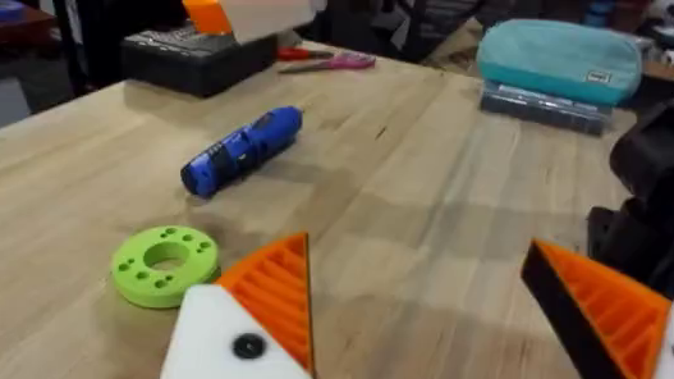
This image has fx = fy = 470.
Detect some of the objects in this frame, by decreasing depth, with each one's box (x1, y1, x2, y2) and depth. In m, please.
pink scissors: [279, 52, 376, 74], 0.894 m
teal pencil case: [477, 19, 642, 106], 0.721 m
black box: [121, 24, 278, 97], 0.694 m
lime green plastic disc: [111, 225, 219, 309], 0.412 m

